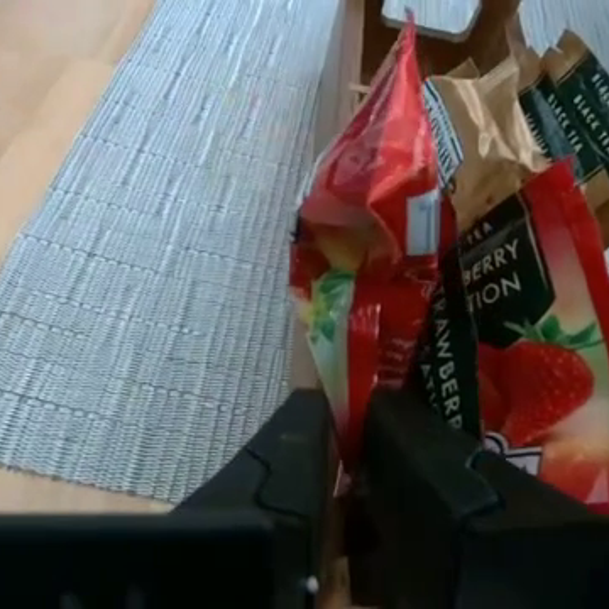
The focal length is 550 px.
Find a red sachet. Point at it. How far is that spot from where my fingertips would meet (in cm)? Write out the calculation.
Where the fingertips would meet: pixel (344, 401), depth ~ 10.9 cm
Red sachet: pixel (366, 220), depth ~ 10.0 cm
Forward = object depth - fingertip depth = 10.0 - 10.9 = -0.9 cm
Right of the fingertips ~ 0.3 cm
Down from the fingertips ~ -3.4 cm
Distance = sqrt(forward**2 + right**2 + down**2) = sqrt((-0.9)**2 + 0.3**2 + (-3.4)**2) = 3.5 cm
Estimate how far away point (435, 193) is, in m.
0.100
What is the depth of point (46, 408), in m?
0.162
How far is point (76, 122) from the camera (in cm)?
22.5
